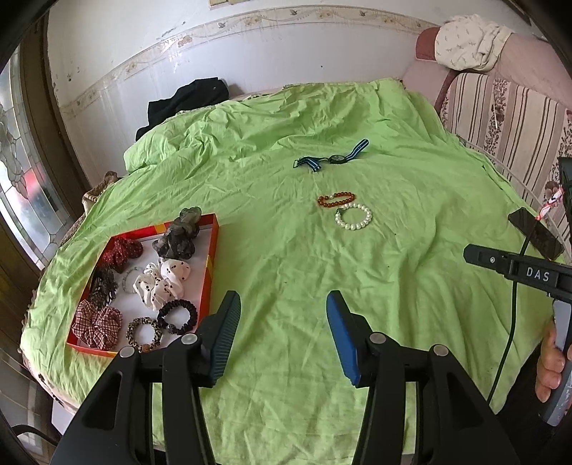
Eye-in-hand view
In camera coordinates, the point at <180, 161> has a depth of 0.579 meters.
In this image, the depth of the point at <366, 94> is roughly 0.562 meters.
Of the point at <287, 199> and the point at <415, 296>, the camera is closer to the point at <415, 296>.
As for the point at <199, 235> and the point at <326, 81>, the farther away is the point at <326, 81>.
